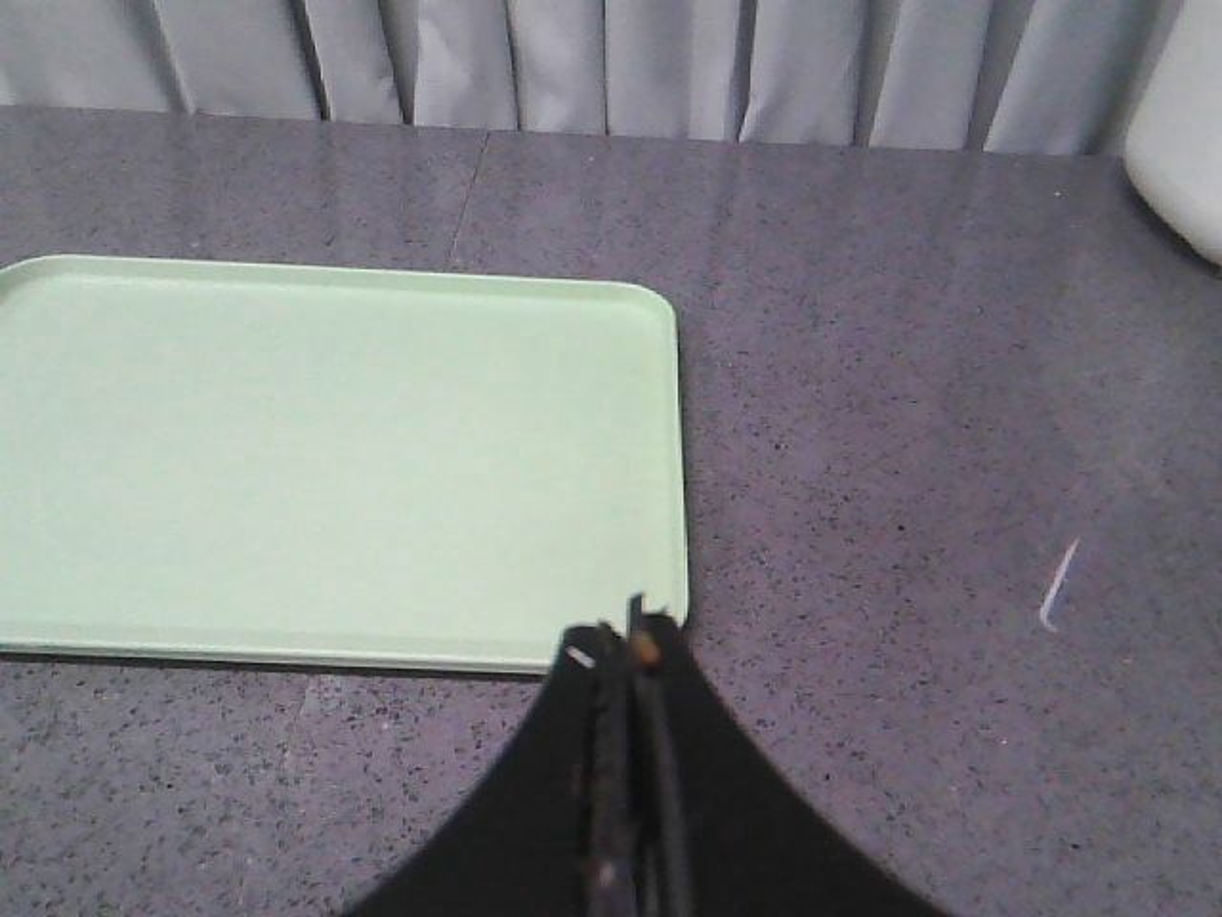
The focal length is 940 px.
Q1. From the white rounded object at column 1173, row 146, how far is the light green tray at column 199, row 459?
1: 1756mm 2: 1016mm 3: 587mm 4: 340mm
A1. 3

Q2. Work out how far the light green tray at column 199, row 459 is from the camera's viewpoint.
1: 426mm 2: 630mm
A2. 1

